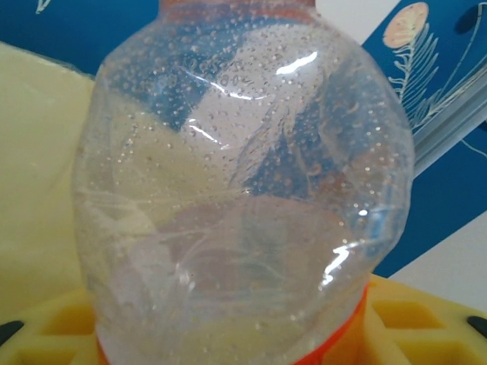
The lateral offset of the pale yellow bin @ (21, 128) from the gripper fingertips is 12.9 centimeters left.
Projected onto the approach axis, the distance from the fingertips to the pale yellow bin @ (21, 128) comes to 11.5 centimeters.
